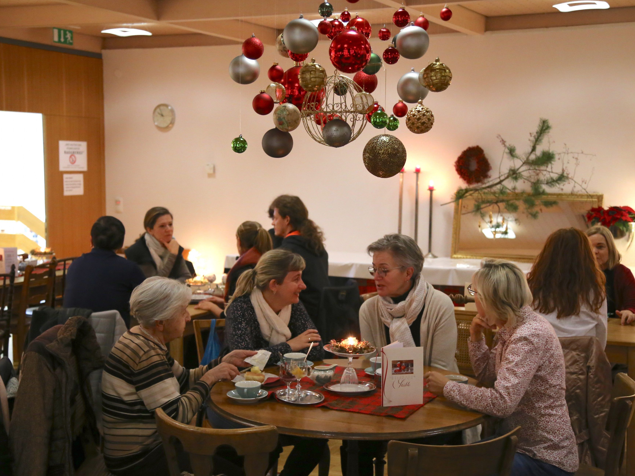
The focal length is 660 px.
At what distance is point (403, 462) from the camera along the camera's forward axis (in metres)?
1.94

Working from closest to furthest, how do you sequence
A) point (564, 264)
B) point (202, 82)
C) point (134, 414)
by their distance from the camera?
point (134, 414), point (564, 264), point (202, 82)

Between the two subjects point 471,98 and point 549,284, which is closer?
point 549,284

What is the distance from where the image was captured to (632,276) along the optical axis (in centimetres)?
430

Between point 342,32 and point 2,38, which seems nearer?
point 342,32

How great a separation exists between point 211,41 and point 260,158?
157 centimetres

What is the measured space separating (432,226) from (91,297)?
4.12 m

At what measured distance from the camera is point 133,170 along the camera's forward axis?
8.56 metres

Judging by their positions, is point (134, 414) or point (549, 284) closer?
point (134, 414)

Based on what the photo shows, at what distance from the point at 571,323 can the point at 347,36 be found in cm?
196

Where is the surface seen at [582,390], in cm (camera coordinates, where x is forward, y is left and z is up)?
(299, -121, -69)

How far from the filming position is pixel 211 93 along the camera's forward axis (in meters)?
8.03

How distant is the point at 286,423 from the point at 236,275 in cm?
212

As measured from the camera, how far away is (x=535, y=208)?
6.58m

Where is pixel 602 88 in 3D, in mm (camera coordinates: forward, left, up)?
(6391, -2784, 1460)

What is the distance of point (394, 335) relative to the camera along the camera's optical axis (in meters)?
3.10

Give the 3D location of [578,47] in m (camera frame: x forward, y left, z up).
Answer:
(6.45, -2.57, 1.87)

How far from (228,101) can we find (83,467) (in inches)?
233

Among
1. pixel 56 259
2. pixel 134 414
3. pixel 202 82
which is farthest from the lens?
pixel 202 82

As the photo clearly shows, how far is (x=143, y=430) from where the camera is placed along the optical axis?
2.45 meters

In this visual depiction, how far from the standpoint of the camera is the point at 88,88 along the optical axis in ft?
27.7

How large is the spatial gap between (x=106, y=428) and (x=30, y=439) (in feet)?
1.03

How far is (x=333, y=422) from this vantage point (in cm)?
230
